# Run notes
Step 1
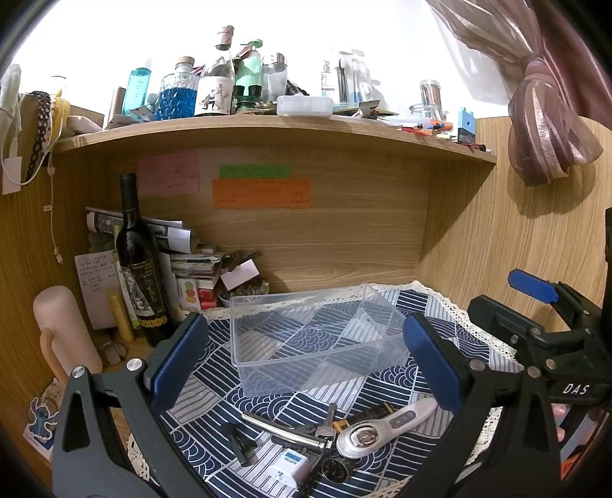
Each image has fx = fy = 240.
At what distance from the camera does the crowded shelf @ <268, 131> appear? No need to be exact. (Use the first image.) 10 inches
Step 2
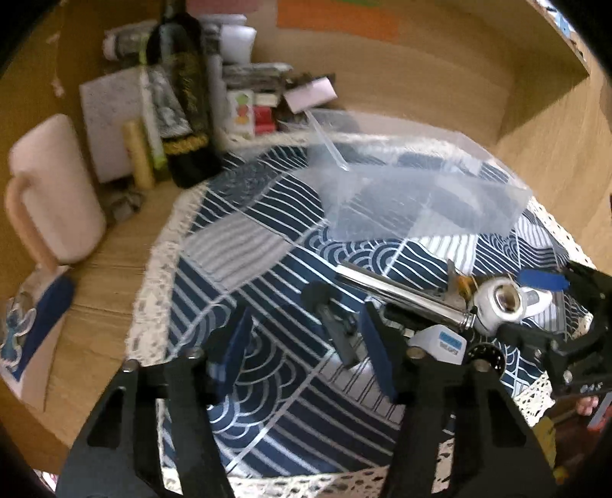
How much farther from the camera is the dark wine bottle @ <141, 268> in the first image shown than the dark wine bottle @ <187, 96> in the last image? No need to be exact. 4 inches
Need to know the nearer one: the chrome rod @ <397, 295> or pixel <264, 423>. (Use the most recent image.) pixel <264, 423>
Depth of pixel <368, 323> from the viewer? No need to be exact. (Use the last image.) 4 inches
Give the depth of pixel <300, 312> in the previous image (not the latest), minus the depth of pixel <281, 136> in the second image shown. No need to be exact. 6 inches
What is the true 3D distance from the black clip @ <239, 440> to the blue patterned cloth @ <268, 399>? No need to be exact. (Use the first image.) 3 inches
